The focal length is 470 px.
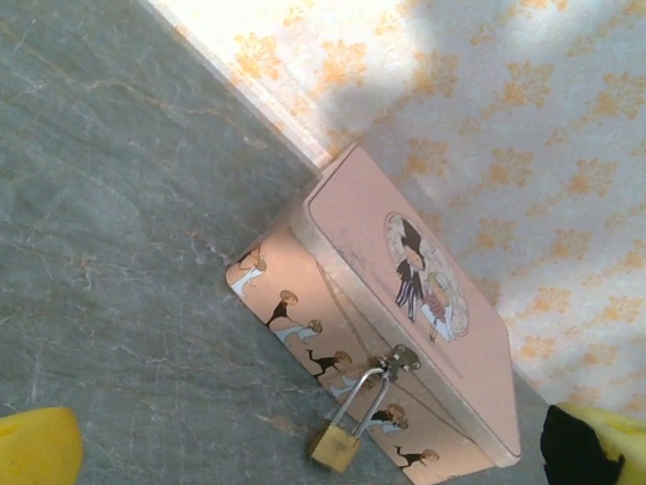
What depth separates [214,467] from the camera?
249 millimetres

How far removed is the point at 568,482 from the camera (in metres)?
0.085

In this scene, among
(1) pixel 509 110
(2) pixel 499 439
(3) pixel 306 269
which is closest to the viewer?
(3) pixel 306 269

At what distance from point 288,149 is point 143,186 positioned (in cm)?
22.9

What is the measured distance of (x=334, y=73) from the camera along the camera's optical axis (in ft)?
1.674

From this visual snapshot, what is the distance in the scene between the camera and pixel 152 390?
24.7 cm

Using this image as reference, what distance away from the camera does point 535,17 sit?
0.462 metres

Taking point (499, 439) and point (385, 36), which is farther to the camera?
point (385, 36)

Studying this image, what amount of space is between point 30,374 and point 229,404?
0.114 m

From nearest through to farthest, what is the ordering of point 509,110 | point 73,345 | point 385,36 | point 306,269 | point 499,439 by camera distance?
1. point 73,345
2. point 306,269
3. point 499,439
4. point 385,36
5. point 509,110

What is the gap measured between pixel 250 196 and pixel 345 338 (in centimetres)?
16.4

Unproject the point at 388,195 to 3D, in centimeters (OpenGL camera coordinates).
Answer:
(5.8, 4.2, -42.4)

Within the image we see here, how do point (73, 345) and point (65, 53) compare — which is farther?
point (65, 53)

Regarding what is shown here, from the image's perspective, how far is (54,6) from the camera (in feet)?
1.168

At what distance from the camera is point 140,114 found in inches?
14.33

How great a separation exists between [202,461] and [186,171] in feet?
0.716

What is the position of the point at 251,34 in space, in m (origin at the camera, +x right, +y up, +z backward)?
(-0.075, 0.218, -0.493)

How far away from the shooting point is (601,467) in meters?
0.075

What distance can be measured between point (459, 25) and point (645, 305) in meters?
0.461

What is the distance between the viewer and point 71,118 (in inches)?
12.08

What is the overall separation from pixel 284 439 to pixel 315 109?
0.365m

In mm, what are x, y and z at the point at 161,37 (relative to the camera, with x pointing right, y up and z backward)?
(-156, 198, -451)

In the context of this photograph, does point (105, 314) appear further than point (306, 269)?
No
